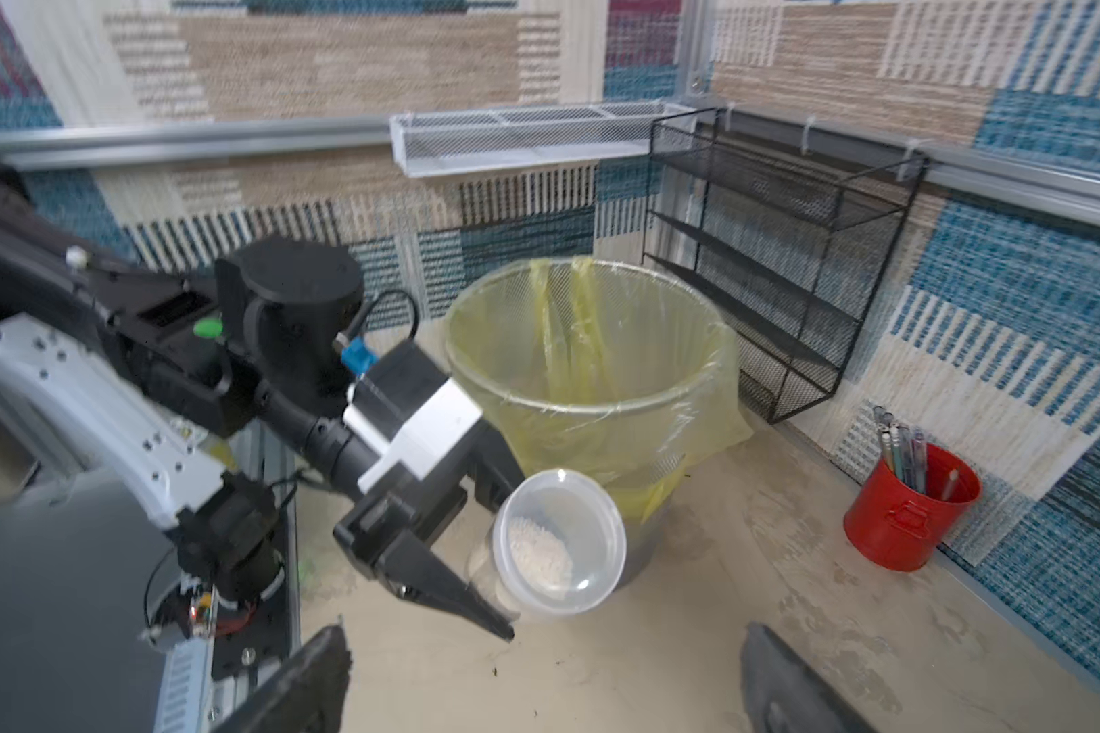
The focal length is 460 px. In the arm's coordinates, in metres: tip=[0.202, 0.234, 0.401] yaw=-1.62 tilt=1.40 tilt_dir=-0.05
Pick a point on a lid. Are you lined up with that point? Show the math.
Lid: pixel (561, 541)
Where the gripper would land if lowered straight down: below the image
Error right in the image ≈ 0.006 m
Error up in the image ≈ 0.073 m
Image right, in the arm's axes = (cos(yaw), sin(yaw)) = (cos(-1.62), sin(-1.62)) = (-0.049, -0.999)
Image up, in the arm's axes = (-sin(yaw), cos(yaw)) = (0.999, -0.049)
Move = error right · image right + error up · image up = 0.006 · (-0.049, -0.999) + 0.073 · (0.999, -0.049) = (0.073, -0.010) m
Target = tip + move = (0.202, 0.234) + (0.073, -0.010) = (0.275, 0.224) m
Length of the move = √(0.073² + (-0.010)²) = 0.074 m
Lined up (within 0.02 m)? 0.074 ≥ 0.02, so no
